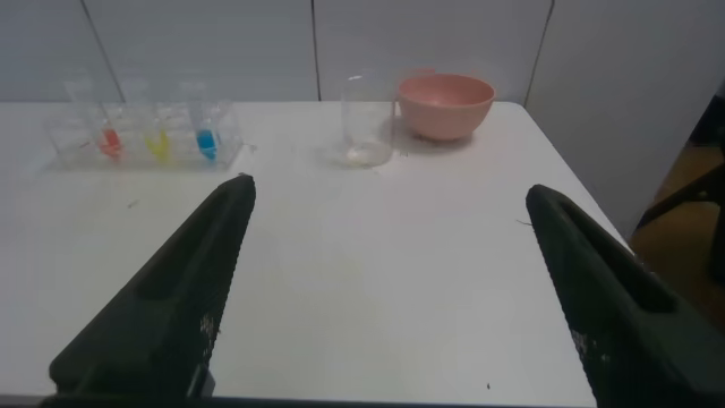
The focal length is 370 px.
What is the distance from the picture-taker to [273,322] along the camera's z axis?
32.5cm

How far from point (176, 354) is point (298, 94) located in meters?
0.69

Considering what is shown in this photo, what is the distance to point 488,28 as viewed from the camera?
0.63 m

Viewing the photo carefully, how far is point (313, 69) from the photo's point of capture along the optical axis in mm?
685

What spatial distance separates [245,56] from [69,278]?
18.57 inches

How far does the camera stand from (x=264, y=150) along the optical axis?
57.1 cm

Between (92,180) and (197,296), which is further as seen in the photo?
(92,180)

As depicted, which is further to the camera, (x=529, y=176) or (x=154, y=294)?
(x=529, y=176)

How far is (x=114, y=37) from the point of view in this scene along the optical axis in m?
0.67

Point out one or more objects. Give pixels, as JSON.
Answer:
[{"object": "beaker", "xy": [367, 121]}]

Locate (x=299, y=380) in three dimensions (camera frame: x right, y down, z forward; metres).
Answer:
(-0.047, 0.133, 0.284)

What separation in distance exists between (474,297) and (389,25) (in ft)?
1.63

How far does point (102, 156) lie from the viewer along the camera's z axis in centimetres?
54.5

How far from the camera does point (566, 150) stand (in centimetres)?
78.1

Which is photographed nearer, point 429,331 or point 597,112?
point 429,331

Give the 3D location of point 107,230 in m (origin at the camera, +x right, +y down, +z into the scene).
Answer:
(-0.299, 0.027, 0.432)

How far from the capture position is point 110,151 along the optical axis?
21.01 inches

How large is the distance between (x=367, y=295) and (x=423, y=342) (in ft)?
0.22
